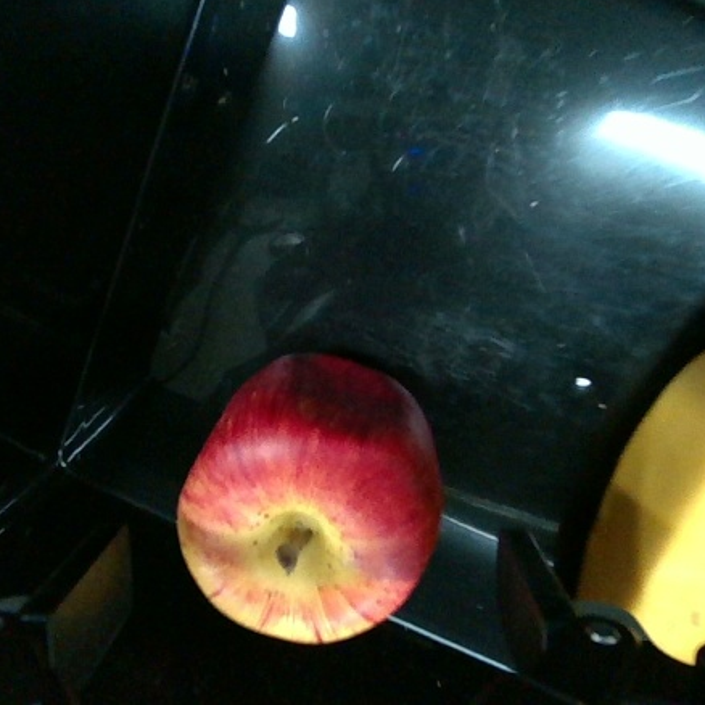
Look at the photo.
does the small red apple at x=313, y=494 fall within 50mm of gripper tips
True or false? true
